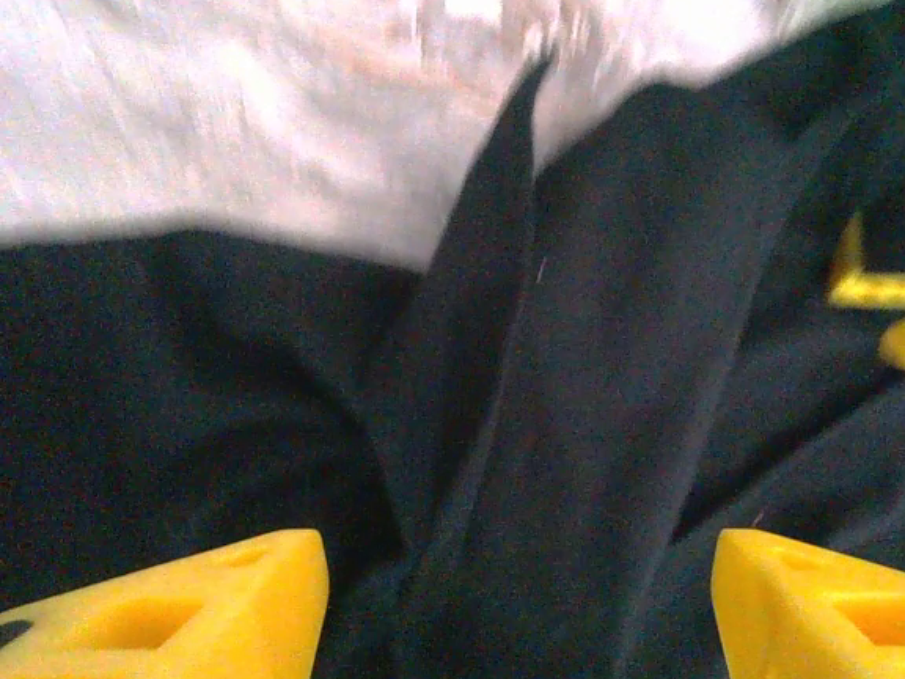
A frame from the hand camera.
With respect to the gripper tips, the lateral displacement of the large black t-shirt at column 176, row 425 is 3.1 inches to the left.
Ignoring sideways offset, the large black t-shirt at column 176, row 425 is ahead of the fingertips along the tool axis by 1.8 inches.
